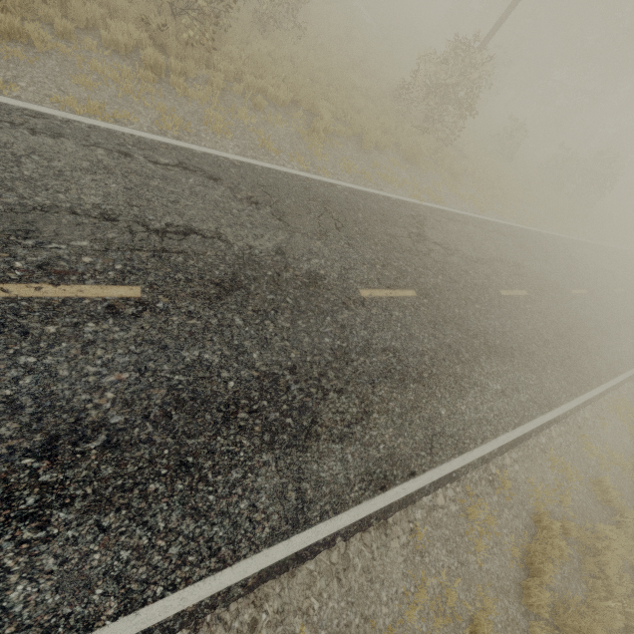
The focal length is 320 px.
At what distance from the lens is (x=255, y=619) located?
11.7ft

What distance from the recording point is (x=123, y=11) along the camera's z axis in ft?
24.2

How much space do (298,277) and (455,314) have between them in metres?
4.43

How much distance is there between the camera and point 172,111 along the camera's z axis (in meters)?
7.08

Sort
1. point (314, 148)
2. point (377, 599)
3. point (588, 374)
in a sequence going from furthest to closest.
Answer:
point (588, 374) → point (314, 148) → point (377, 599)

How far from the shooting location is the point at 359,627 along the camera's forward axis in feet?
13.3

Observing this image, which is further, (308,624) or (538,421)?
(538,421)

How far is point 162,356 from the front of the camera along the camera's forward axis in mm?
4204

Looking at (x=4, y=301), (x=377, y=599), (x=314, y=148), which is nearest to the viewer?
(x=4, y=301)

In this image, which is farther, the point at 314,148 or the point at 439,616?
the point at 314,148

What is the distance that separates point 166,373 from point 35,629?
96.3 inches

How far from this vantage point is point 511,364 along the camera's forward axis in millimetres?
8378

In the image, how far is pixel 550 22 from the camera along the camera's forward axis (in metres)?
24.9

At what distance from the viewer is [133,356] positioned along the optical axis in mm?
4027

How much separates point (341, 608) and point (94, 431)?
3730mm

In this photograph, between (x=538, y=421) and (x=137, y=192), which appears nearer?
(x=137, y=192)

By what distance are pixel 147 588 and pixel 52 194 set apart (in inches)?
201

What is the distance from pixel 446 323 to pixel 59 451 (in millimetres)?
7414

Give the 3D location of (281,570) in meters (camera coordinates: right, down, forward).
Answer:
(-0.43, 3.08, 3.88)

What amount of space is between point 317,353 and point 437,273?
4.93 meters

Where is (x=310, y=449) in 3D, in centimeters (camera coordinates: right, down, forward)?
(-10, 192, 463)

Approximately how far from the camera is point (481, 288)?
31.2 feet
